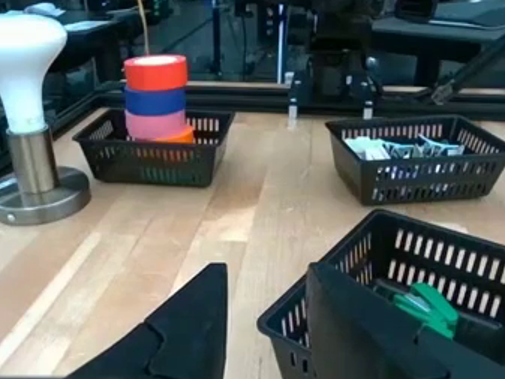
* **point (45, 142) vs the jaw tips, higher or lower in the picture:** Higher
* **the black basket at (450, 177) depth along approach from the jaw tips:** 337 millimetres
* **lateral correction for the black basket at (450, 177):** Right
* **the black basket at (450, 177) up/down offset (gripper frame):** 79 millimetres down
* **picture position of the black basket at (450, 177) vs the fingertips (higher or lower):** Higher
